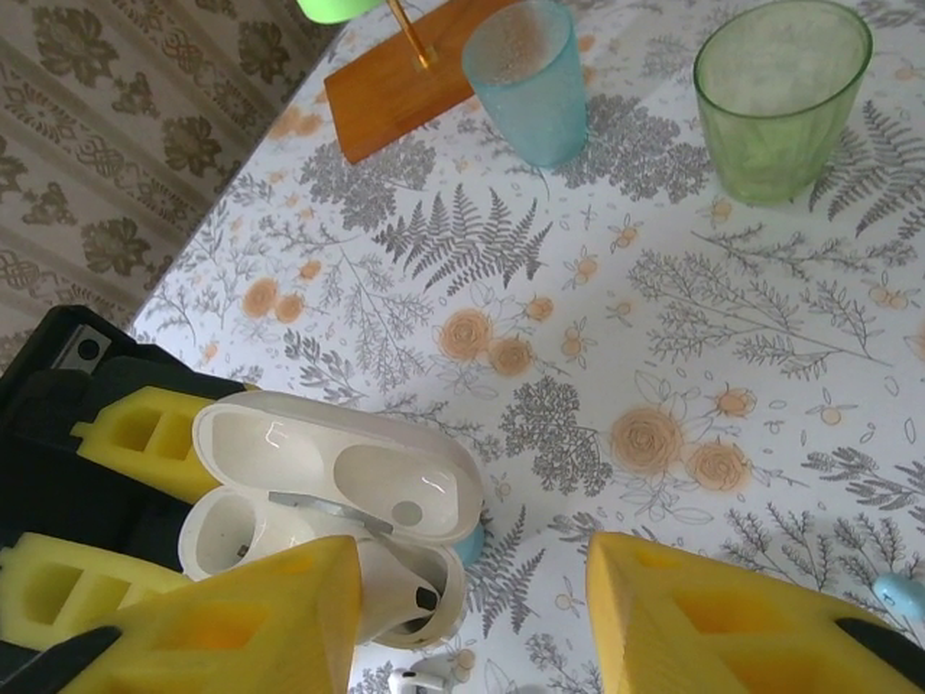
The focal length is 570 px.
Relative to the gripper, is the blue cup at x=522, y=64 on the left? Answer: no
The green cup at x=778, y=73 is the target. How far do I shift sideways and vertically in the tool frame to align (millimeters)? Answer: The alignment correction needed for the green cup at x=778, y=73 in the gripper's frame is 186 millimeters to the right and 79 millimeters up.
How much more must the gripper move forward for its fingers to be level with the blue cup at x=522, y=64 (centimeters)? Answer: Approximately 35.5 centimeters.
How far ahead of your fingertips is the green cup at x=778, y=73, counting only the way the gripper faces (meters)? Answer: Roughly 0.297 meters ahead of the tips.
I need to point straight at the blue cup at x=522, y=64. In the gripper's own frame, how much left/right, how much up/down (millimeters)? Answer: The in-plane displacement from the gripper axis to the blue cup at x=522, y=64 amounts to 39 millimeters to the right and 84 millimeters up.
